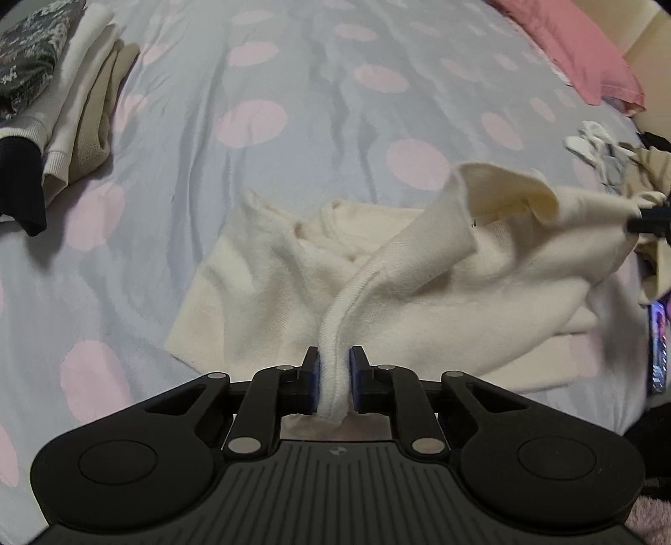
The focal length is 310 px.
<question>For the log: distance between the grey-lilac bed sheet at pixel x=319, y=126 and the cream knitted sweater at pixel x=260, y=289 (centimeters)? Reply in plain English.</question>
<answer>Around 20.5 cm, point to point.</answer>
<question>distance the point at x=315, y=310 and the point at x=487, y=99
Report lengths in centimeters. Reply in plain English.</question>
<answer>Around 43.9 cm, point to point.</answer>
<question>Report the depth value at the grey-lilac bed sheet at pixel x=319, y=126. Report lengths in centimeters. Reply in plain English.</question>
<answer>29.0 cm or so.</answer>
<question>Distance, the point at x=516, y=37 to the point at x=298, y=111 (centimeters)? Reply in plain English.</question>
<answer>About 81.9 cm apart.</answer>
<question>which of the point at x=516, y=37 and the cream knitted sweater at pixel x=260, y=289 does the camera see from farther away
Reply in plain English.</question>
<answer>The point at x=516, y=37 is deeper.</answer>
